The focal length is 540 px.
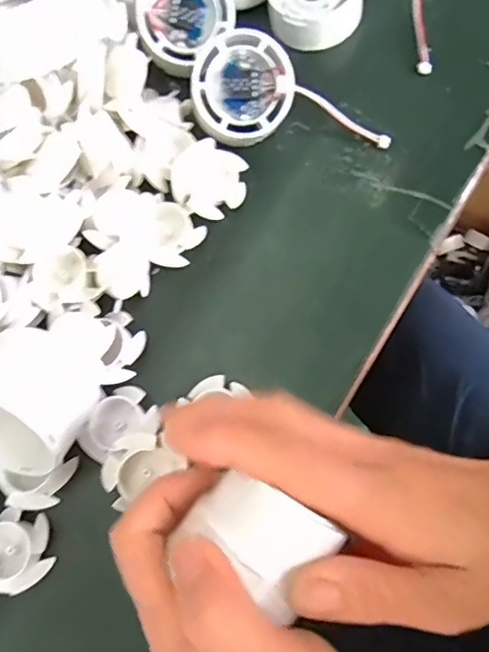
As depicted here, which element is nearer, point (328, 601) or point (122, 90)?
point (328, 601)

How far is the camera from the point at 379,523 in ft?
0.598

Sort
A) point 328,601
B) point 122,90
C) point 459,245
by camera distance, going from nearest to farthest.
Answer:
point 328,601, point 122,90, point 459,245

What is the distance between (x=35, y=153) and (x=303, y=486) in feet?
0.688

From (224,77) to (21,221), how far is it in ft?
0.442

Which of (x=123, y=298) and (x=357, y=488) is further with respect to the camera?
(x=123, y=298)

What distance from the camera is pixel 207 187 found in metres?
0.313

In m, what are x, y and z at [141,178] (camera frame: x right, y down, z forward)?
(-0.059, -0.083, 0.314)

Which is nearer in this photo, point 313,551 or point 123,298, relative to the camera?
point 313,551

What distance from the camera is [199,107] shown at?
1.015 feet

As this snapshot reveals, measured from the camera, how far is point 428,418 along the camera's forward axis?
48.5cm

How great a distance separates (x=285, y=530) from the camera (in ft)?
0.597

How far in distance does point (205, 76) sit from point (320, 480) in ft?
0.754

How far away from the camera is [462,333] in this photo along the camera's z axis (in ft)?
1.675

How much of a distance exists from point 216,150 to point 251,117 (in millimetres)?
27

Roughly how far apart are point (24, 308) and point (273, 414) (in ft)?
0.519

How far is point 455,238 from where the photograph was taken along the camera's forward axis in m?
0.968

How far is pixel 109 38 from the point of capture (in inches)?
12.47

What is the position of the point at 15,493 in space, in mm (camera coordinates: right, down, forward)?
(-116, 85, 265)

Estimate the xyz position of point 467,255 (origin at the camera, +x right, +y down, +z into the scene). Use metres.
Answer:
(0.382, -0.118, 0.953)

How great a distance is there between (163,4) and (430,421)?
14.93 inches

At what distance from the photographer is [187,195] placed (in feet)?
1.023

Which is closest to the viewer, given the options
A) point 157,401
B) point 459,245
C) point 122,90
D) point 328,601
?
point 328,601
